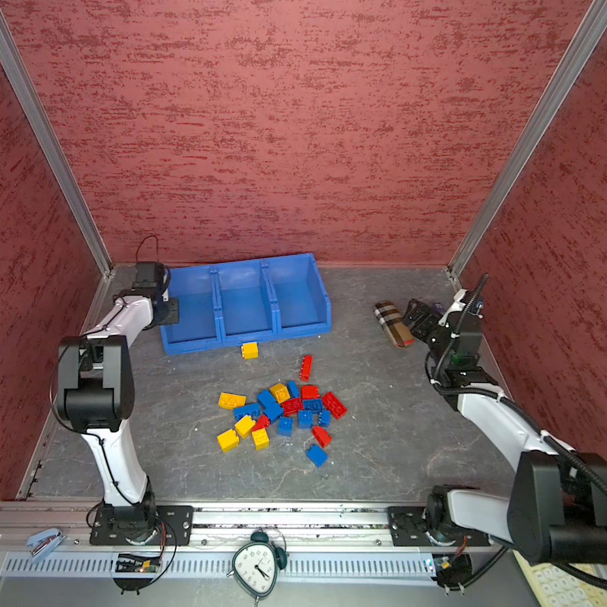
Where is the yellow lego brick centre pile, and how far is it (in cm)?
(279, 391), 92.1 cm
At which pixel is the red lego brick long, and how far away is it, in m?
(330, 400), 0.921 m
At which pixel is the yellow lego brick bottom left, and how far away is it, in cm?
(228, 441), 85.2 cm
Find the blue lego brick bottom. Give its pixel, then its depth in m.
(315, 453), 0.861 m
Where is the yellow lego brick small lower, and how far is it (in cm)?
(261, 441), 83.9 cm
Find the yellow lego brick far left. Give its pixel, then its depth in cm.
(230, 400), 92.5 cm
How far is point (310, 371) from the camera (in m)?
0.997
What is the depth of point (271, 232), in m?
1.169
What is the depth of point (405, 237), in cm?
117.9
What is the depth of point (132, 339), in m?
0.651
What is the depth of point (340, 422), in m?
0.905
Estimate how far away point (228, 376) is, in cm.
98.6
